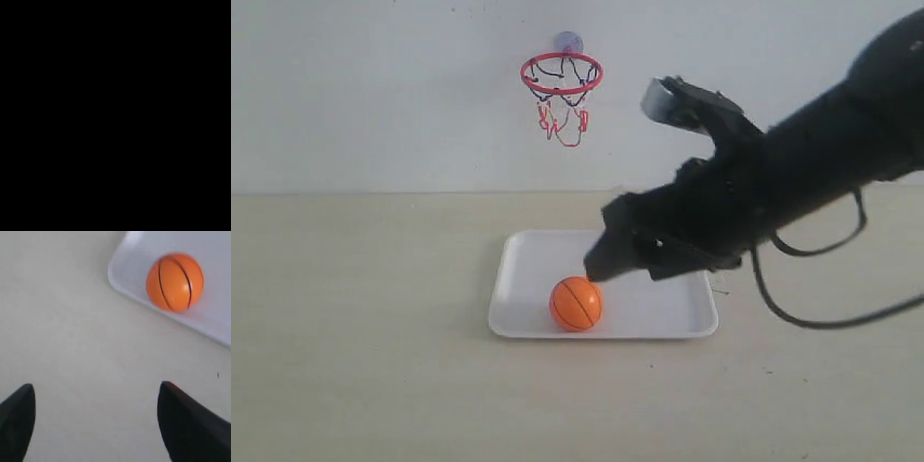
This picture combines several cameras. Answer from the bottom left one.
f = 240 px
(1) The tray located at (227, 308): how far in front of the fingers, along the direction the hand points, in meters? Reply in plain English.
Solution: The fingertips would come level with the tray located at (227, 308) after a forward move of 0.155 meters.
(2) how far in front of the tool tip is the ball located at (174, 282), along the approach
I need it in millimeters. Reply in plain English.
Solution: To be level with the ball located at (174, 282), the gripper must still advance 140 millimeters.
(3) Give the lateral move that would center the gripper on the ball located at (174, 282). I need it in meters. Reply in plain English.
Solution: Seen from the wrist camera, the ball located at (174, 282) is offset from the fingertips by 0.080 meters to the right.
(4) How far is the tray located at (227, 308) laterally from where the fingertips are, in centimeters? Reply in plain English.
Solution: The left-right offset of the tray located at (227, 308) with respect to the end effector is 14.6 centimeters to the right.
